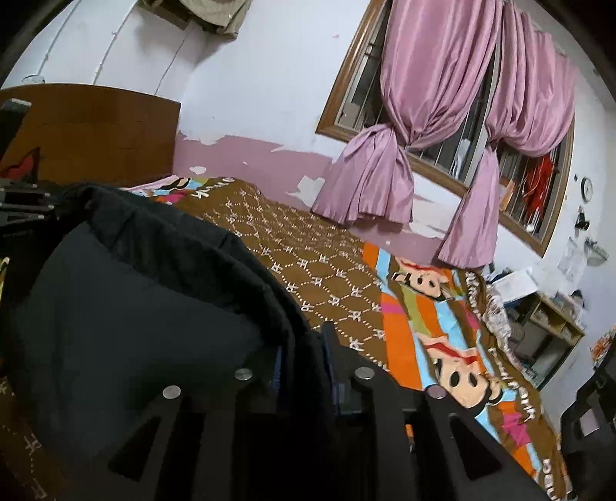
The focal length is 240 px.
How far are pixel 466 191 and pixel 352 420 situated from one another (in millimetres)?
1422

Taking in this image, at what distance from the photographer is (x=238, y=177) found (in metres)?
1.247

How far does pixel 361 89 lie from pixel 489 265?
1.291m

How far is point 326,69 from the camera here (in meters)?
0.933

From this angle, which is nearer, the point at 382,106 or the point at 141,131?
the point at 141,131

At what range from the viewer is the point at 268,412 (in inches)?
2.41

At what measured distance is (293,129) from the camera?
110.2cm

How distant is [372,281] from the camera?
61.4cm

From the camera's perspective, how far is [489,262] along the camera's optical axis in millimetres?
1107

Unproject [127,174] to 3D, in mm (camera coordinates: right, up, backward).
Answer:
(-895, 476, -878)

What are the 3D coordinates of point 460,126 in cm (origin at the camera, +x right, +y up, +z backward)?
(90.7, 82.3, -97.4)

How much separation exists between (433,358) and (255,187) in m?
1.012

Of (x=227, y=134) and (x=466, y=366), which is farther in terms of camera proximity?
(x=227, y=134)

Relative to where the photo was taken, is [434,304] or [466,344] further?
[434,304]

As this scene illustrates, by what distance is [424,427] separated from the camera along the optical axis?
55 millimetres

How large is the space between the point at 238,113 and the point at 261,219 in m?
0.735

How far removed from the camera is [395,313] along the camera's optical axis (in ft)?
1.724
